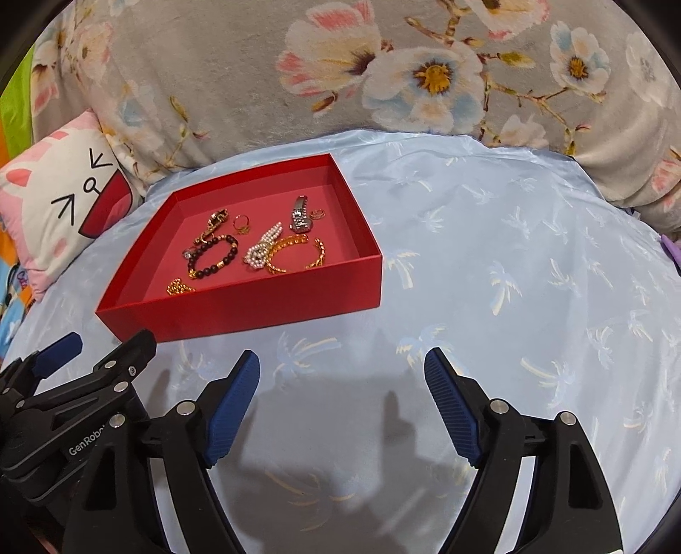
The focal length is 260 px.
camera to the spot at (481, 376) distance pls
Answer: Roughly 0.149 m from the viewpoint.
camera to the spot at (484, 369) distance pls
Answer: Roughly 0.153 m from the viewpoint.
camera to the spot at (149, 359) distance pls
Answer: Roughly 0.119 m from the viewpoint.
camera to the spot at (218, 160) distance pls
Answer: Roughly 0.467 m from the viewpoint.
